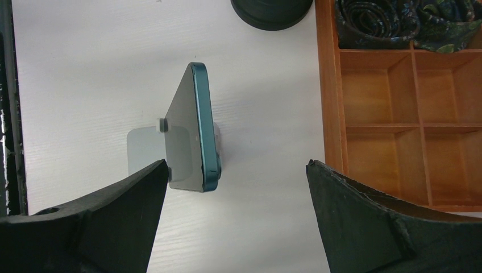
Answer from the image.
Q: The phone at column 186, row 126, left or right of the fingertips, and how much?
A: left 30 mm
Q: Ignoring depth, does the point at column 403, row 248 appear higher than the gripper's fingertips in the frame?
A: no
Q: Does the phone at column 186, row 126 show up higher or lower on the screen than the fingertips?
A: higher
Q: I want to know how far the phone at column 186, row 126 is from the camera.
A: approximately 147 mm
